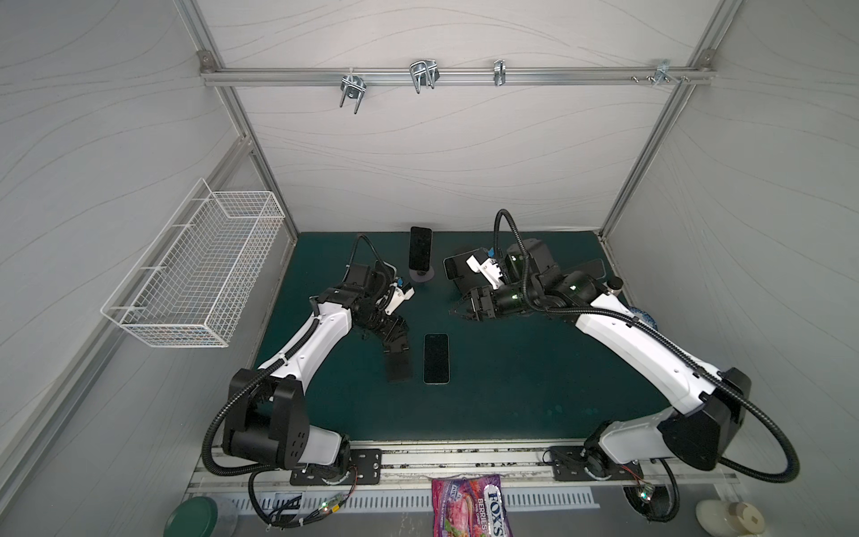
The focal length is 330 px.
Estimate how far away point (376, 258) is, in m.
0.796
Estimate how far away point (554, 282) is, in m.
0.579
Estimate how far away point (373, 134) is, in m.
0.970
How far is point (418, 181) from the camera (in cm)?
112.1
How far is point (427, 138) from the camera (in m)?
0.978
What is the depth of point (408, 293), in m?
0.796
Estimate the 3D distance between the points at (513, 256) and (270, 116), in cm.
80.8
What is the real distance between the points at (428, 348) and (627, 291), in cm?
72.8
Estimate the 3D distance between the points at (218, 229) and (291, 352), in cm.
50.2
